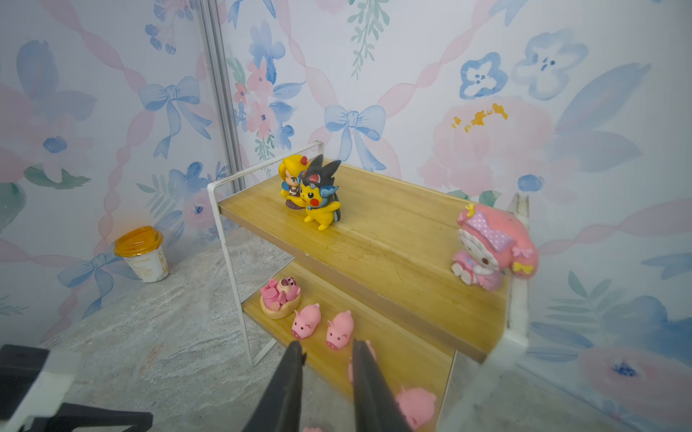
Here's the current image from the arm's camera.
Hey, is the hand aimed at the yellow-haired doll to within about 3.5 cm?
1. No 2. Yes
1

depth from camera for the small pink pig located at column 308, row 317
1. 61 cm 2. 33 cm 3. 113 cm
2

Side offset from my fingertips to the small pink pig located at column 308, row 317?
1. 3 cm to the left 2. 3 cm to the right
1

how far do I still have to push forward to be even with the yellow-haired doll
1. 39 cm 2. 84 cm 3. 18 cm
3

